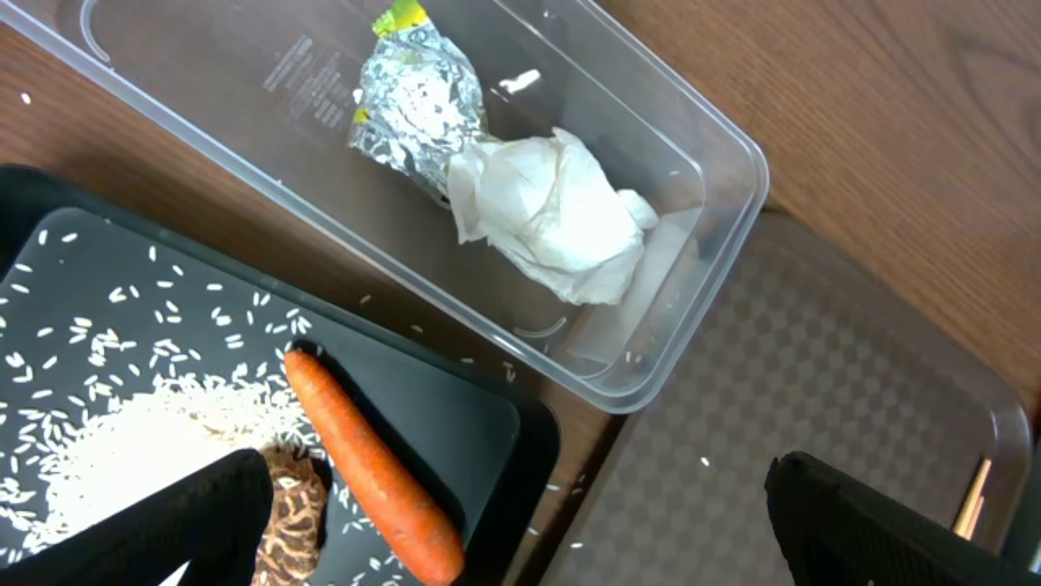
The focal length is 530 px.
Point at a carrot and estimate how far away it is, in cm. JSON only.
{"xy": [417, 529], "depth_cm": 25.2}
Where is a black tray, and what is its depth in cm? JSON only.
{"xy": [472, 433], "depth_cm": 28.7}
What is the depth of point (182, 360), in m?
0.250
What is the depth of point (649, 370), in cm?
21.5
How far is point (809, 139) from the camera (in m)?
0.356
